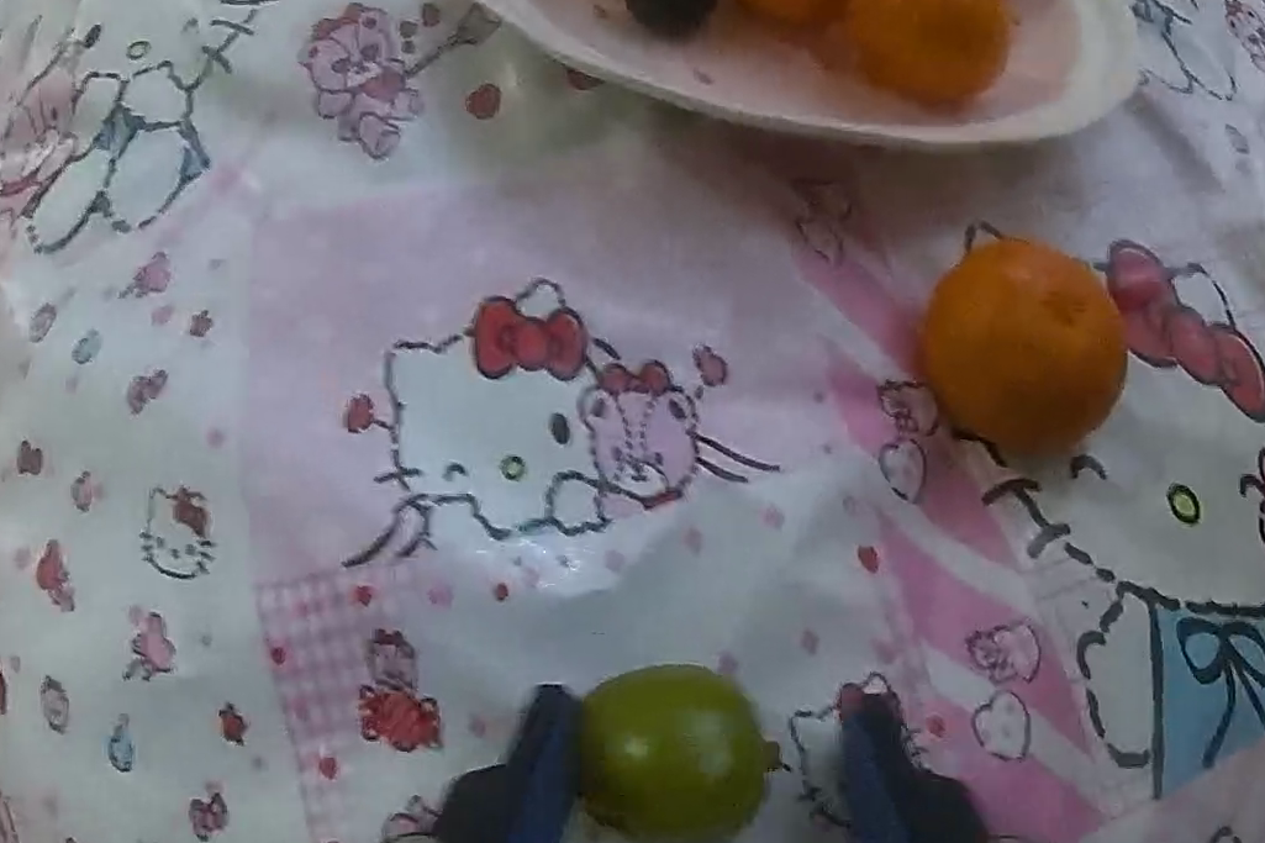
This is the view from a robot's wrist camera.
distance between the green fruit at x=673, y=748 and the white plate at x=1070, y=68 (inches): 7.8
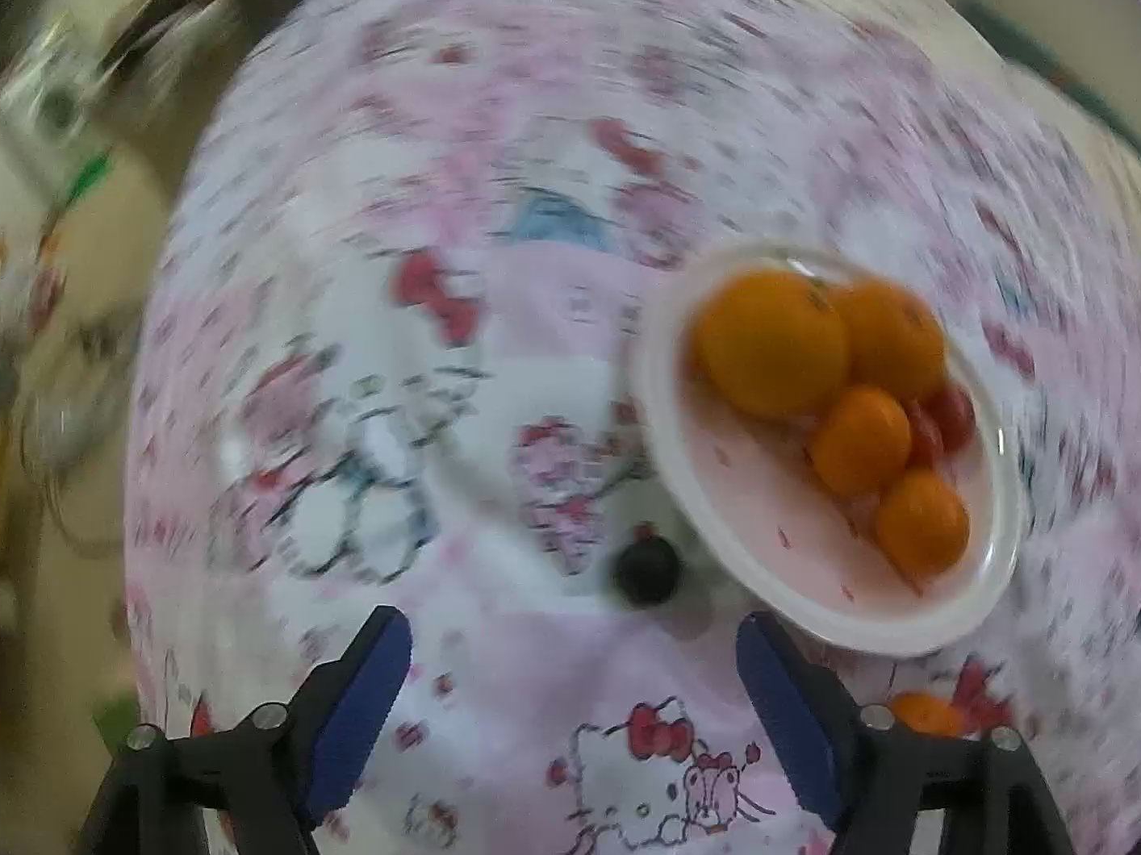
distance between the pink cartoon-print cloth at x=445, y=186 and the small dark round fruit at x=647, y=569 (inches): 7.7
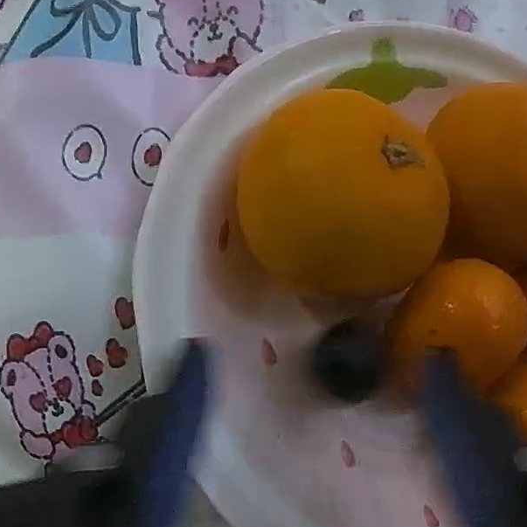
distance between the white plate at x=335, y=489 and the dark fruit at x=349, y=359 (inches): 1.6
